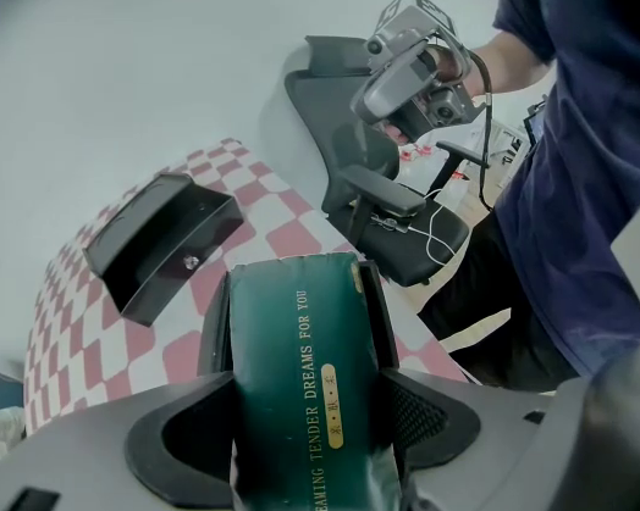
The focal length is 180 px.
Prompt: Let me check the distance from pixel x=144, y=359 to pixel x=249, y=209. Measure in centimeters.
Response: Around 30.7 cm.

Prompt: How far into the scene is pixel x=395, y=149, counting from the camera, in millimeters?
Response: 824 mm or so.

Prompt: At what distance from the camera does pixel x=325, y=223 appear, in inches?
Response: Somewhere near 12.1 in.

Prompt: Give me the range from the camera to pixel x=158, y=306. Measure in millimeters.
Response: The camera is 204 mm from pixel x=158, y=306.

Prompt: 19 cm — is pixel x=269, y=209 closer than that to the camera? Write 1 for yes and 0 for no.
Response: 0

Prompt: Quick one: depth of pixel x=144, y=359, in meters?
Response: Its depth is about 0.168 m.

